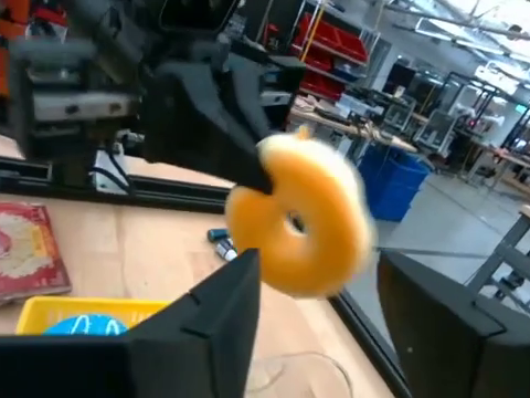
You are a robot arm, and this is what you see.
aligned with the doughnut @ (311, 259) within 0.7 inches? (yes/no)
No

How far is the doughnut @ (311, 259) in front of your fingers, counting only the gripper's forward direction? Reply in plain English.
The forward offset of the doughnut @ (311, 259) from the gripper's fingertips along the gripper's axis is 2.5 inches.

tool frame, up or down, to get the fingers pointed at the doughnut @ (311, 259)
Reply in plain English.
In gripper coordinates, the vertical direction toward the doughnut @ (311, 259) is down.

